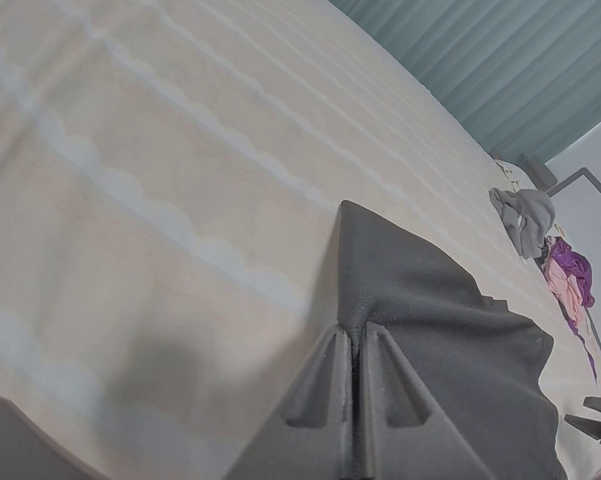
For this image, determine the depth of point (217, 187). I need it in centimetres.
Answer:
13.8
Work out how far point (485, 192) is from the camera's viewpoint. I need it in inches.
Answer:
19.9
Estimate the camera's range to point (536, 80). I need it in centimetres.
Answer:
91.6
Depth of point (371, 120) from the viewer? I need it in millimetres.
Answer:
304
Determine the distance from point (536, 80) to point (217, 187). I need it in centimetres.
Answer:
185.8
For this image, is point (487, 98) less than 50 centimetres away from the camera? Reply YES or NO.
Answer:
NO
